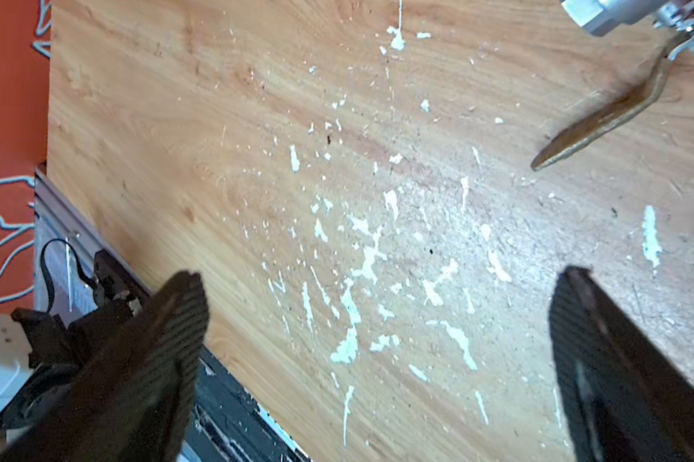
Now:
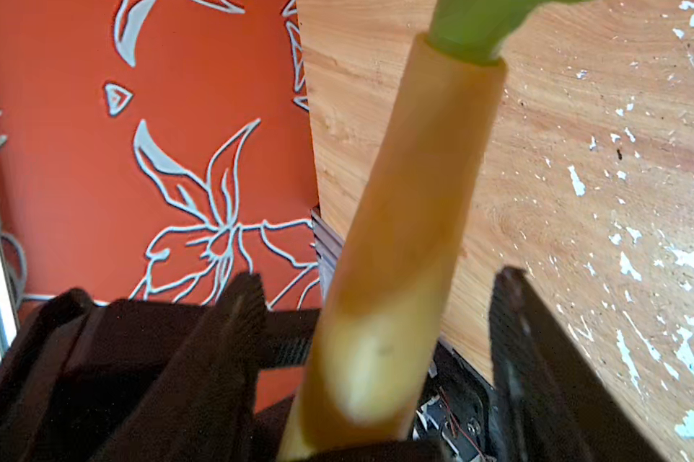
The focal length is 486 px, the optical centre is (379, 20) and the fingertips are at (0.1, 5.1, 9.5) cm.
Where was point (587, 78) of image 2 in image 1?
[316, 74]
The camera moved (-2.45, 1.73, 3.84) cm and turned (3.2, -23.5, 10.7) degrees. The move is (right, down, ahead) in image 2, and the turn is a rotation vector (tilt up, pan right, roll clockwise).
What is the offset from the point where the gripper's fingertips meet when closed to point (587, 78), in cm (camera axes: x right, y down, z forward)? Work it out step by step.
Match in image 1: (316, 74)
Lens distortion: small
Corrected for the turn = (316, 74) rotated by (-3.2, 23.5, -10.7) degrees = (533, 96)
Disparity in x = 533 - 587 = -54 px
Pixels from centre = 533 - 379 = 154 px
Depth = (focal length · move right - pixels from centre · move ahead) / disparity = (486 · (-2.45) - 154 · 3.84) / (-54) = (-1190.7 - 591.36) / (-54) = -1782.06 / (-54) = 33.0 cm
Right of the camera ≈ 14.2 cm
Down from the camera ≈ 3.7 cm
From the fingertips = (right, down, depth) - fingertips = (14.2, 3.7, 33.0) - (0.1, 5.1, 9.5) = (14.1, -1.4, 23.5) cm
Between the fingers? no
